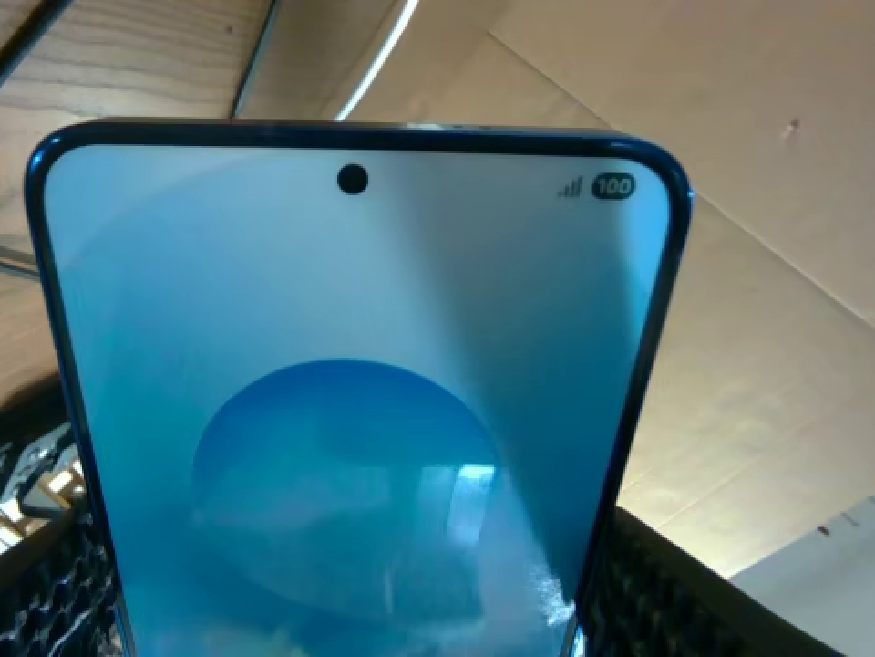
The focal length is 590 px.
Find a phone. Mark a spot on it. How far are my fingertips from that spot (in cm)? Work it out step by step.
Where the fingertips would meet: pixel (345, 539), depth ≈ 9.5 cm
Phone: pixel (358, 302), depth ≈ 7.1 cm
Ahead = object depth − fingertip depth = 7.1 − 9.5 = -2.4 cm
Right of the fingertips ≈ 0.2 cm
Down from the fingertips ≈ -3.7 cm
Total distance = √(ahead² + right² + down²) = √((-2.4)² + 0.2² + (-3.7)²) = 4.4 cm
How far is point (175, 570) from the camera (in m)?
0.09
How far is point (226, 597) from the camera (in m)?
0.09
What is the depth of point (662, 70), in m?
0.73
